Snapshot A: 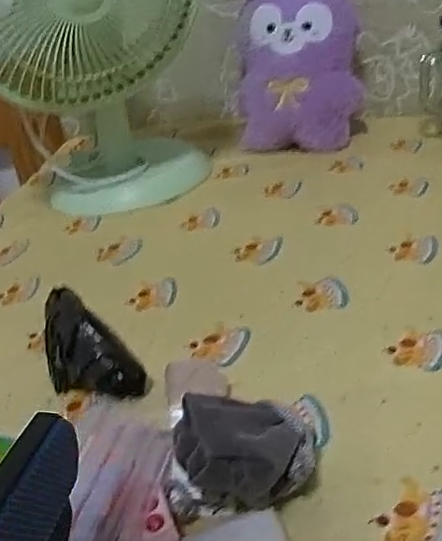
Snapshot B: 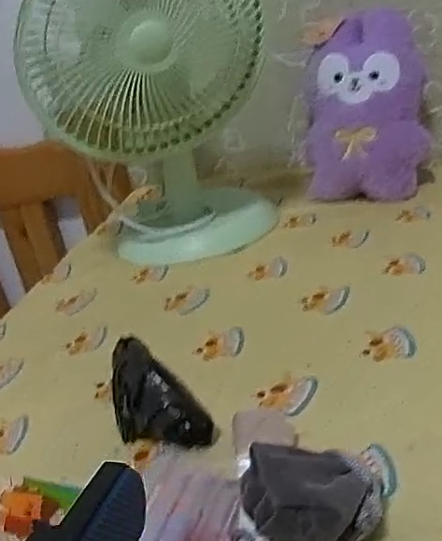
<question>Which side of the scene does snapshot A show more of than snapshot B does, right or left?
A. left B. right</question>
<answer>B</answer>
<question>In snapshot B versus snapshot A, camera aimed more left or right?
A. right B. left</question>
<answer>B</answer>
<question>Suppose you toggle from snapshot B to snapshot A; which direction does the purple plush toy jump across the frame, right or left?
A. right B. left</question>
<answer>B</answer>
